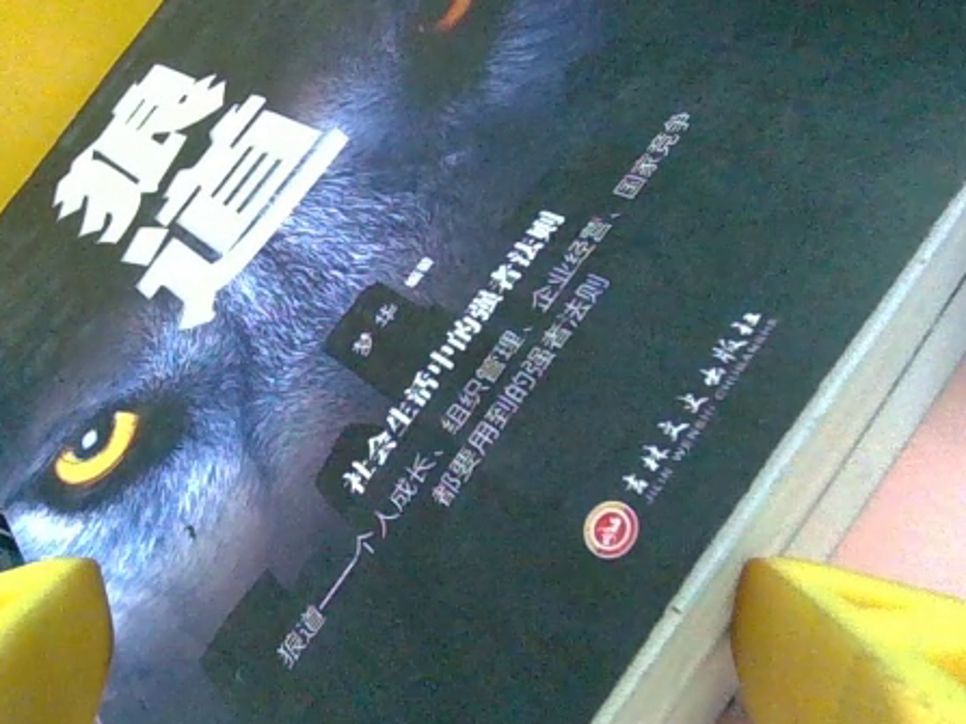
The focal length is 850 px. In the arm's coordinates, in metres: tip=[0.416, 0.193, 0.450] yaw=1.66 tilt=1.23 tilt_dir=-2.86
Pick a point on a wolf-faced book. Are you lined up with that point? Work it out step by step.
Wolf-faced book: pixel (470, 342)
Spot straight below the gripper: (437, 611)
Gap right in the image ~ 0.007 m
Gap up in the image ~ 0.034 m
Image right, in the arm's axes = (cos(yaw), sin(yaw)) = (cos(1.66), sin(1.66)) = (-0.089, 0.996)
Image up, in the arm's axes = (-sin(yaw), cos(yaw)) = (-0.996, -0.089)
Move = gap right * image right + gap up * image up = 0.007 * (-0.089, 0.996) + 0.034 * (-0.996, -0.089) = (-0.034, 0.004) m
New position = tip + move = (0.416, 0.193) + (-0.034, 0.004) = (0.382, 0.197) m
Length of the move = sqrt((-0.034)**2 + 0.004**2) = 0.034 m
Lined up (within 0.02 m)? 0.034 >= 0.02, so no
